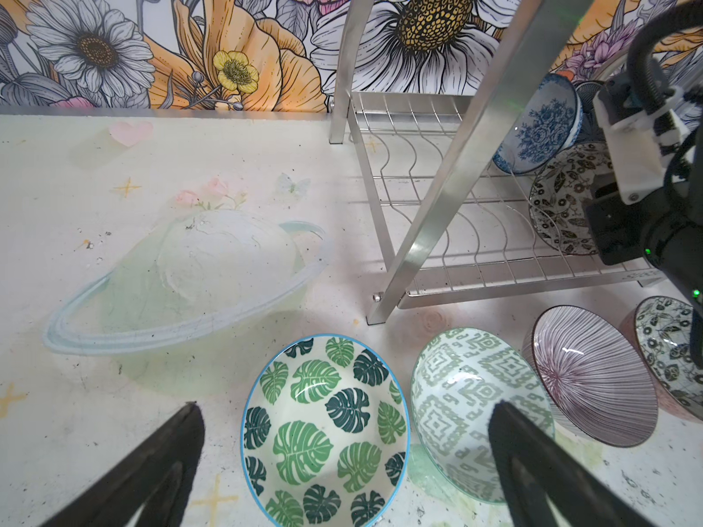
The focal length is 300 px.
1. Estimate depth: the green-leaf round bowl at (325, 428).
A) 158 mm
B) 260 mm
B)
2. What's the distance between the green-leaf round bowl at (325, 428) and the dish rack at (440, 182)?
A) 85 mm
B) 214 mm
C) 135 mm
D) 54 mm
B)
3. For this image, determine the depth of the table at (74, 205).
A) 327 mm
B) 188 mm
A)
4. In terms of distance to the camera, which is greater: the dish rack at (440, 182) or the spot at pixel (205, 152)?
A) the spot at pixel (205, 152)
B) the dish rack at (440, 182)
A)
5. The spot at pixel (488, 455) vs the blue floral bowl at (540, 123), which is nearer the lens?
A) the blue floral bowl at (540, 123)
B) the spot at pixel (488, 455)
B)
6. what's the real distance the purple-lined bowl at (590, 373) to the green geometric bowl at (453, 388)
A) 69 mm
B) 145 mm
B)
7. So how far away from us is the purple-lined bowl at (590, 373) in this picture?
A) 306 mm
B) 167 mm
A)
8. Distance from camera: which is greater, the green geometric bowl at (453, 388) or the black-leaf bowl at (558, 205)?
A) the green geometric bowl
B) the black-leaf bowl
B)
